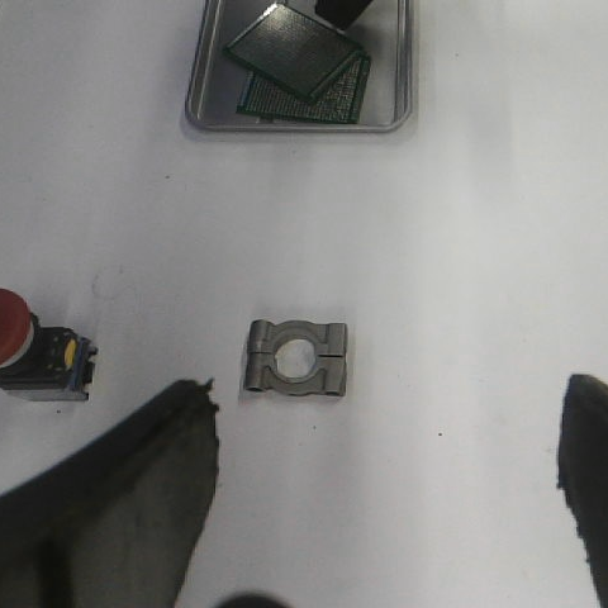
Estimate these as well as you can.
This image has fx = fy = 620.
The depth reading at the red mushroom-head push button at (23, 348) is 28.2 cm.
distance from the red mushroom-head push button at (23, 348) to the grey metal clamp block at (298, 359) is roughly 12.9 cm
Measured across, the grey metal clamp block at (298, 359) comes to 5.1 cm.
